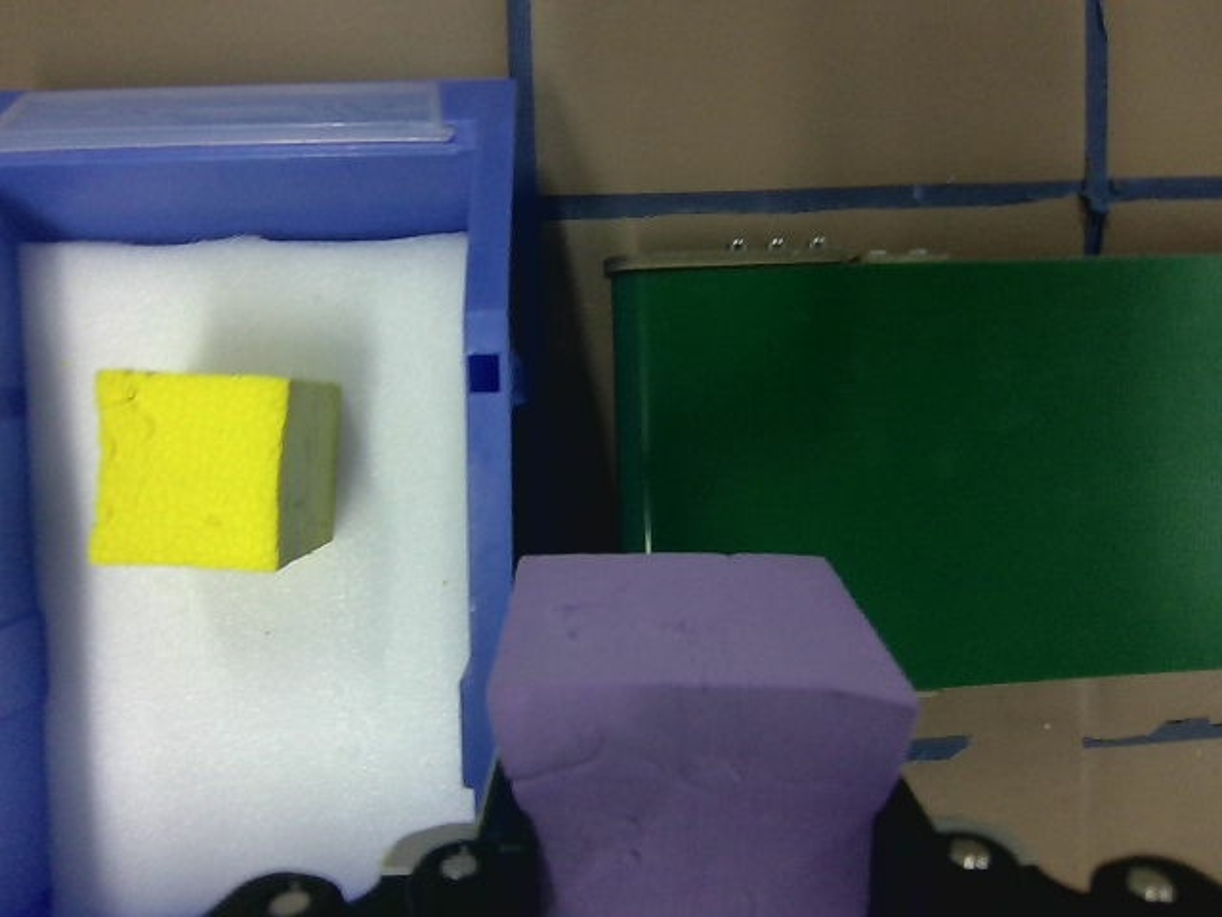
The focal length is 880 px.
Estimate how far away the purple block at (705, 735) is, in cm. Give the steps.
Actual span ~ 6.0 cm
Opposite edges: (495, 735), (911, 735)
Apparent span = 911 - 495 = 416 px
Depth = focal length * actual span / apparent span = 880 * 6.0 / 416 = 12.7 cm
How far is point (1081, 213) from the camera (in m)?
0.377
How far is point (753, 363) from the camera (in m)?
0.302
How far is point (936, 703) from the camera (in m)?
0.384
